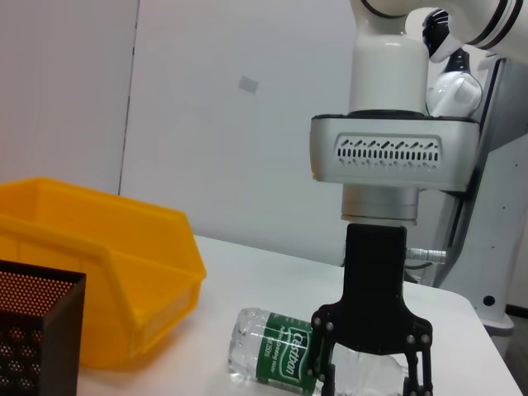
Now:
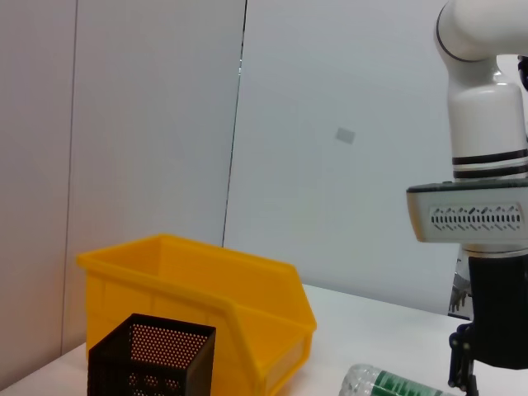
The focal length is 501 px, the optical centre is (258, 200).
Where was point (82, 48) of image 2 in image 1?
out of view
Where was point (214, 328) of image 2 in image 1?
[83, 275]
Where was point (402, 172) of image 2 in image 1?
[303, 126]
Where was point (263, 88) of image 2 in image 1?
[164, 28]
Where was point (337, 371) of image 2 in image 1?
[226, 319]
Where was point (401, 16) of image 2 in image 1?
out of view
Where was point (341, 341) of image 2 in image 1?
[233, 290]
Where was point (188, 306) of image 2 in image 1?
[60, 252]
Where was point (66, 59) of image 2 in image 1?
out of view
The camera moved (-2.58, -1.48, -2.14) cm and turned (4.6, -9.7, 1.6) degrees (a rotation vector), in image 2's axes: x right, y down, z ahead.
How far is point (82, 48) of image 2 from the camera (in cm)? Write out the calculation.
In image 1: out of view, so can't triangulate
Estimated depth ≈ 52.7 cm
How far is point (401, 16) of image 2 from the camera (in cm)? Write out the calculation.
In image 1: out of view, so can't triangulate
Estimated depth ≈ 80.6 cm
